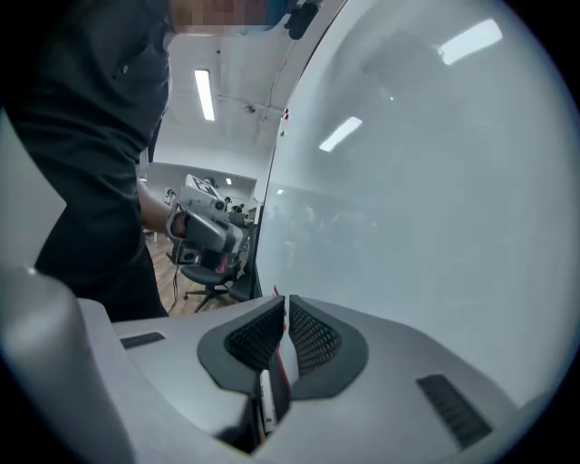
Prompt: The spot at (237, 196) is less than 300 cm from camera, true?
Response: No

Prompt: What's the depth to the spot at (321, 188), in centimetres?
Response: It's 16.5 cm away.

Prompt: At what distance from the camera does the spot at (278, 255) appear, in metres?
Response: About 0.310 m.

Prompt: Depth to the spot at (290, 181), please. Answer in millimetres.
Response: That's 302 mm.

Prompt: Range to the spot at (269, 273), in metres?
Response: Estimated at 0.367 m.

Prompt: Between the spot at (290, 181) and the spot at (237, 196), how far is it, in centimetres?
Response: Best guess: 437.3 cm.

